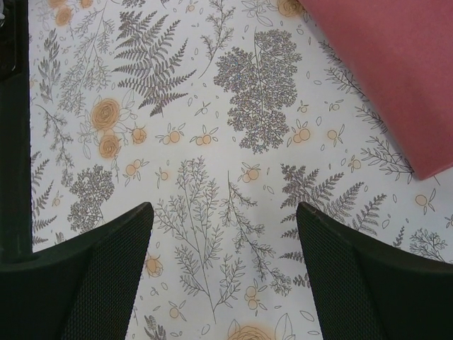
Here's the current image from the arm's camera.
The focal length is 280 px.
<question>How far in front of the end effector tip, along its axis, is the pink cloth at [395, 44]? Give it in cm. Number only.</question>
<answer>13.1</answer>
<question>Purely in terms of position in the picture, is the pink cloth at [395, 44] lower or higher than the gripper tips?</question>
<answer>higher</answer>
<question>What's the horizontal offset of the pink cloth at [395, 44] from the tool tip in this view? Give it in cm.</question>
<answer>13.0 right</answer>
